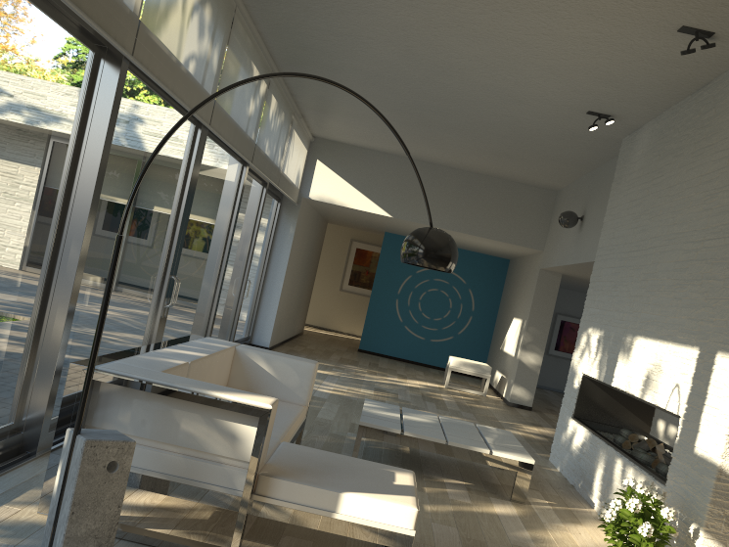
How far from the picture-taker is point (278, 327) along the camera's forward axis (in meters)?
12.7

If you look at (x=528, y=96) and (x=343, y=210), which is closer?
(x=528, y=96)

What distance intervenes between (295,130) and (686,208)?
577 centimetres

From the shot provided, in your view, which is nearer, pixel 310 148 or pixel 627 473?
pixel 627 473

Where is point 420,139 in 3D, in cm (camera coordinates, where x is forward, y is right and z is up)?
(1043, 67, 160)

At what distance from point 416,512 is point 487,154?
7.35 m

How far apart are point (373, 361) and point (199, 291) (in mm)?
6971

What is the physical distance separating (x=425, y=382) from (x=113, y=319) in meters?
7.86

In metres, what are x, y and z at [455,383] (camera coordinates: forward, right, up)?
(13.10, 1.38, -1.66)

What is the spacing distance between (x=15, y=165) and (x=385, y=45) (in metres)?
3.62

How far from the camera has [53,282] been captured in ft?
14.5

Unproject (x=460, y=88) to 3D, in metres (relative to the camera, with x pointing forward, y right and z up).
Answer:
(7.54, 0.83, 1.60)

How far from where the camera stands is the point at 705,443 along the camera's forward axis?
446cm

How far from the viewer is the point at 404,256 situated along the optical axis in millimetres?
4155

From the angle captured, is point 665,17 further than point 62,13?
Yes

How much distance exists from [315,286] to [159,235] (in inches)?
530

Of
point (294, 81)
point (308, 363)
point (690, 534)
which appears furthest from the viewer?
point (294, 81)

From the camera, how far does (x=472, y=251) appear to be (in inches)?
608

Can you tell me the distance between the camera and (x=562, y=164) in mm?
9974

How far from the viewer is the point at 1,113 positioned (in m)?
3.59

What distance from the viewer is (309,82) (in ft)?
28.5

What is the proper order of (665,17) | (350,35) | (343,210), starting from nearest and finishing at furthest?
(665,17), (350,35), (343,210)

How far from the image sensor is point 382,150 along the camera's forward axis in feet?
39.1
